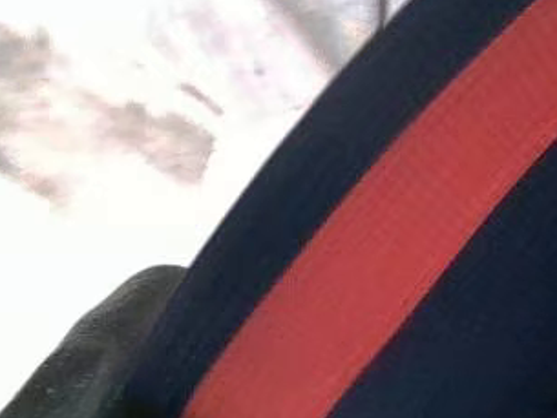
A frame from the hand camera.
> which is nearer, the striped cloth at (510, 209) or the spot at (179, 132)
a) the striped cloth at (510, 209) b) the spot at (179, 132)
a) the striped cloth at (510, 209)
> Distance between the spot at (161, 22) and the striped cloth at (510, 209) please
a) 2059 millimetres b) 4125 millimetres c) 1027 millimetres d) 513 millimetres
c) 1027 millimetres
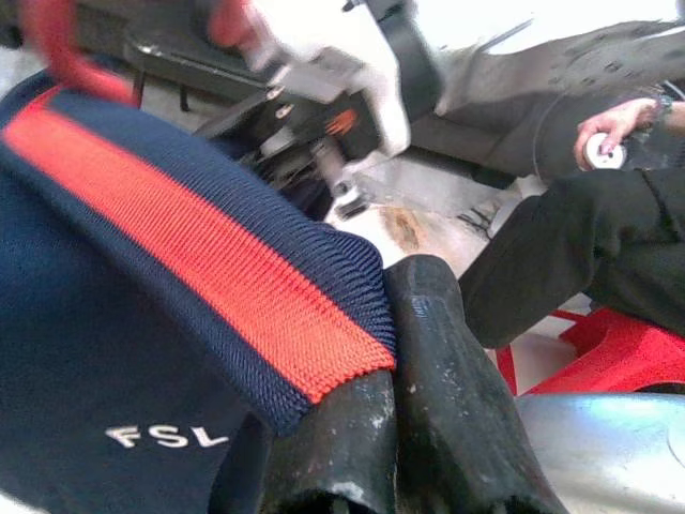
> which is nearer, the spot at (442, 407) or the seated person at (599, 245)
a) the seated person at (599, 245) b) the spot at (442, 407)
b) the spot at (442, 407)
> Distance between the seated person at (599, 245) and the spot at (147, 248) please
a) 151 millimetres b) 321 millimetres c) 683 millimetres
c) 683 millimetres
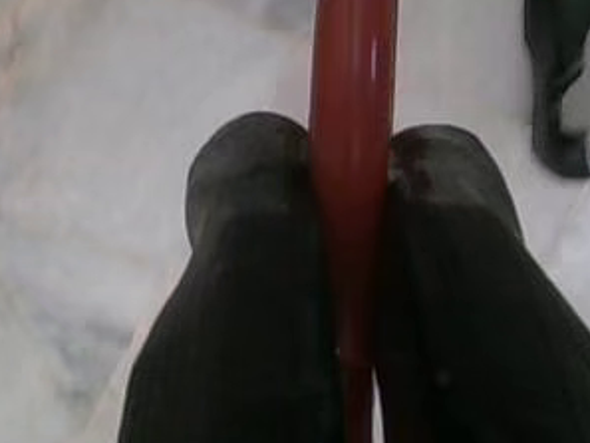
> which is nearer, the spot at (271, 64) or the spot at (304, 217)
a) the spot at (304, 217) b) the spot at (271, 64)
a) the spot at (304, 217)
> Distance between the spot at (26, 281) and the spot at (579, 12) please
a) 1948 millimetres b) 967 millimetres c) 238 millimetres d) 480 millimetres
d) 480 millimetres
